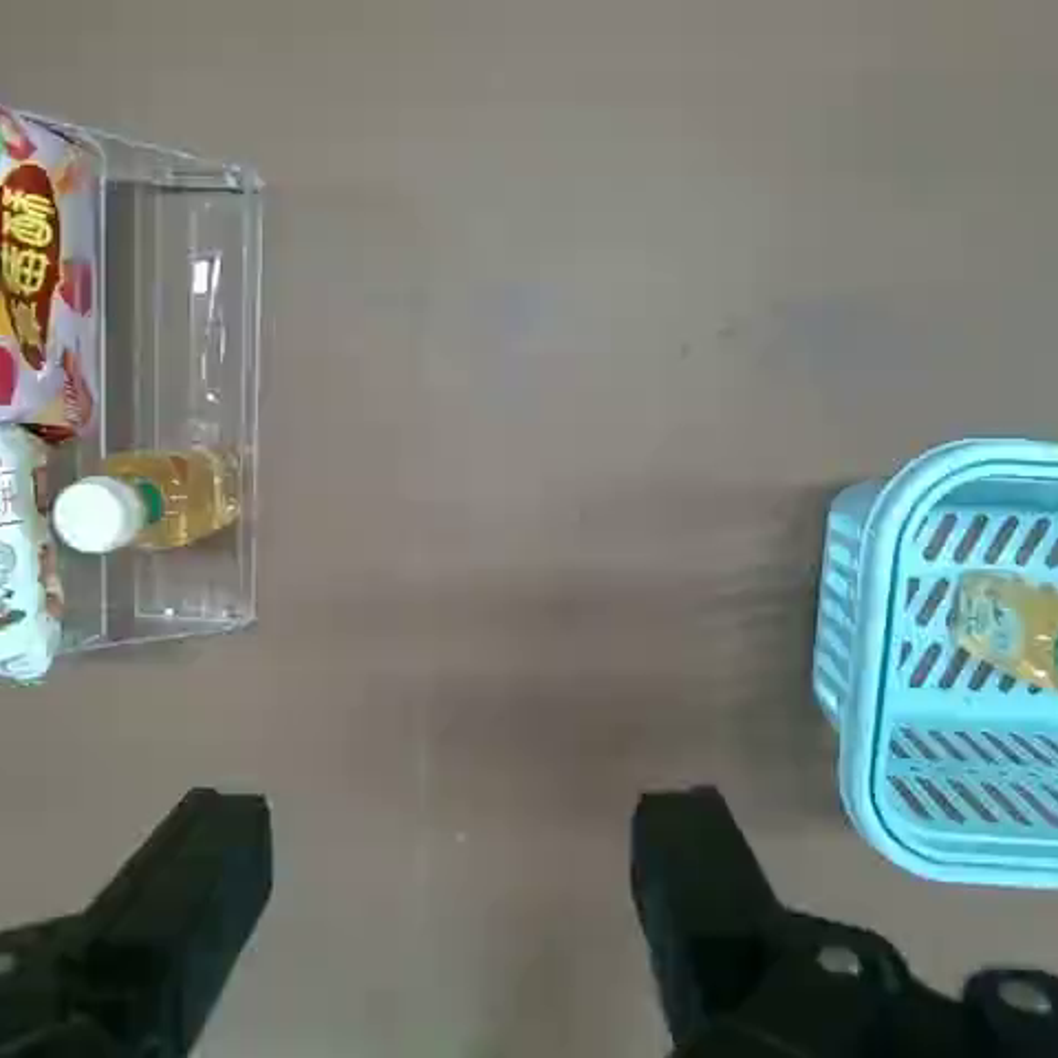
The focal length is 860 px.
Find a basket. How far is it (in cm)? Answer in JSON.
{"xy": [977, 776], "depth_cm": 53.0}
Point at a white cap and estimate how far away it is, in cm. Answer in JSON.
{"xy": [100, 512], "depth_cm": 45.3}
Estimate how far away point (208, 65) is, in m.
0.574
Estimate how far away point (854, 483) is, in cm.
60.1
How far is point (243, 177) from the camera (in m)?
0.582
